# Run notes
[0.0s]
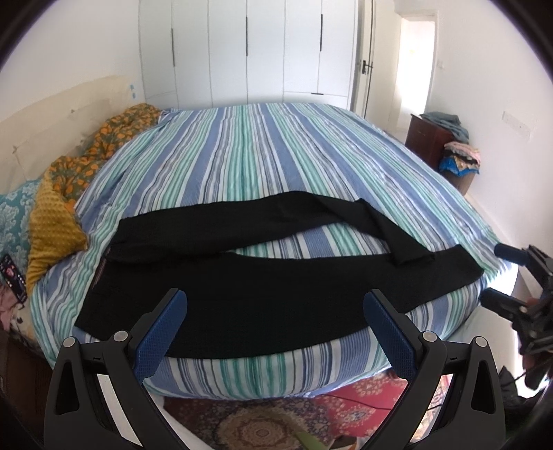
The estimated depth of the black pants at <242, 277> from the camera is 15.3 in.
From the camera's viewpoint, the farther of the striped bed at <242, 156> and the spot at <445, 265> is the striped bed at <242, 156>.
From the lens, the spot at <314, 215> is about 20.8 in away.
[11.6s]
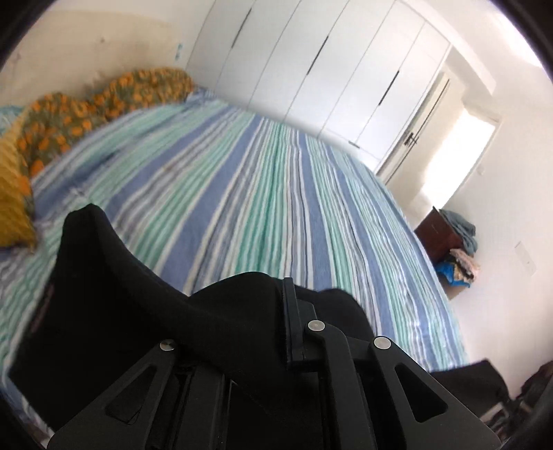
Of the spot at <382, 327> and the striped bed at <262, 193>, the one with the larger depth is the striped bed at <262, 193>.
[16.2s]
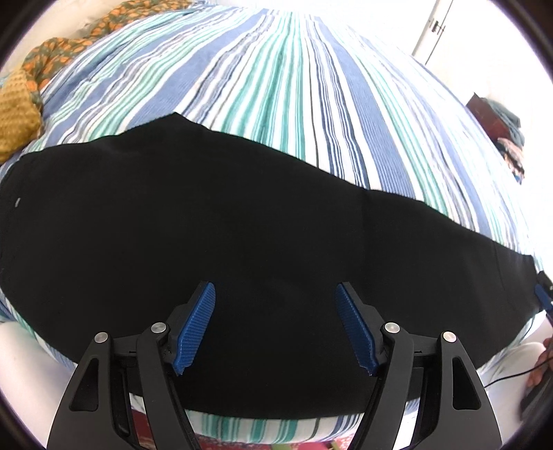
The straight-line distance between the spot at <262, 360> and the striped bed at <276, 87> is 13.4 in.
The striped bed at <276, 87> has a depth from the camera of 10.9 in.
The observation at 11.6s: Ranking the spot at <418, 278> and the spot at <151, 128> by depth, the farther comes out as the spot at <418, 278>.
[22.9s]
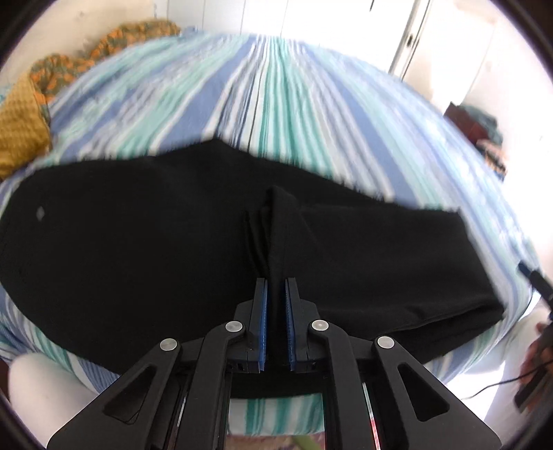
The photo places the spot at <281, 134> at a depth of 11.5 in.
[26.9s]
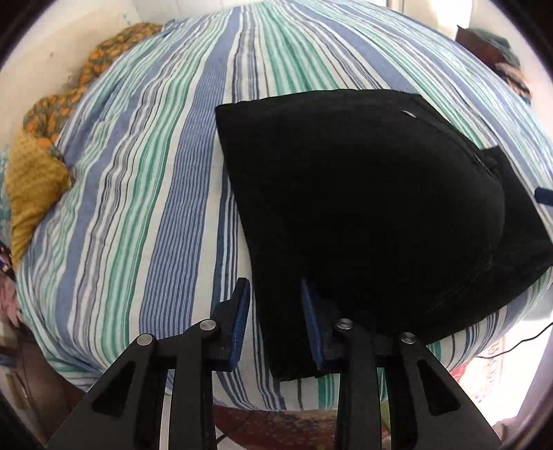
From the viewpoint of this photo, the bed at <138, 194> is 7.2 in away.
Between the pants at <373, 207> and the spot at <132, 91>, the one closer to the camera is the pants at <373, 207>.
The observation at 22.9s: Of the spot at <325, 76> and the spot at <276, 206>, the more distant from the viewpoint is the spot at <325, 76>.
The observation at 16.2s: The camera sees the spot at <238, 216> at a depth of 6.2 in.
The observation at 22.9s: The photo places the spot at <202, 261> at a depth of 5.9 in.
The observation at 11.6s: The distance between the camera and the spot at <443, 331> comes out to 21.7 in.
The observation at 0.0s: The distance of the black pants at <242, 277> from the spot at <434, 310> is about 15.0 in.
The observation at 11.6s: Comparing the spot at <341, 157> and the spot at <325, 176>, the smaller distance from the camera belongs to the spot at <325, 176>.
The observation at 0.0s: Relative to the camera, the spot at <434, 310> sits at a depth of 11.8 in.
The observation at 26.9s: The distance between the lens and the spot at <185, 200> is 6.7 in.
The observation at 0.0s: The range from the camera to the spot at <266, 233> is 18.9 in.
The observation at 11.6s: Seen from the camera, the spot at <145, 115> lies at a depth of 24.0 in.
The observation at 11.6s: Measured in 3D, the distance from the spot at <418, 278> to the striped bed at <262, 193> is 27.9 in.
